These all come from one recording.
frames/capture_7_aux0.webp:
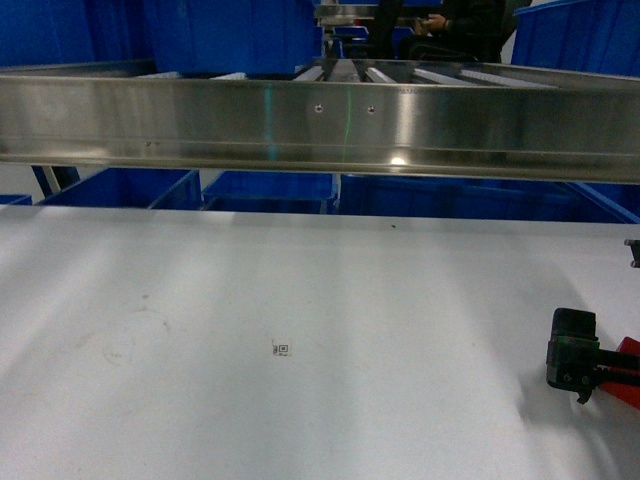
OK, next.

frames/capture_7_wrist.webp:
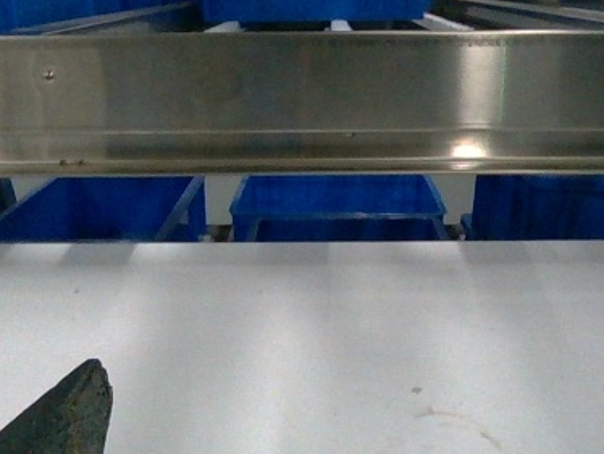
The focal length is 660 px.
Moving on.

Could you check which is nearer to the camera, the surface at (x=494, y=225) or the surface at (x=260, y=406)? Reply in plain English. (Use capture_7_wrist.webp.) Between the surface at (x=494, y=225) and the surface at (x=260, y=406), the one that comes first in depth is the surface at (x=260, y=406).
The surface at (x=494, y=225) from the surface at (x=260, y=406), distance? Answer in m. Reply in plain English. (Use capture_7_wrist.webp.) As the crow flies, the surface at (x=494, y=225) to the surface at (x=260, y=406) is 0.658m.
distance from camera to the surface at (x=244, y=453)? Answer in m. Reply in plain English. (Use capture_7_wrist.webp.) The range from the camera to the surface at (x=244, y=453) is 0.358m.
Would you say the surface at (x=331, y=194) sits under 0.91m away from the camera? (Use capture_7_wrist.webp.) No.
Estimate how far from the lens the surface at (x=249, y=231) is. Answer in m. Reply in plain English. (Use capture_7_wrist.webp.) In camera coordinates, the surface at (x=249, y=231) has a depth of 1.155m.
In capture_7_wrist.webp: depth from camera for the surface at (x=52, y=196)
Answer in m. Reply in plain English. The camera is separated from the surface at (x=52, y=196) by 1.423m.
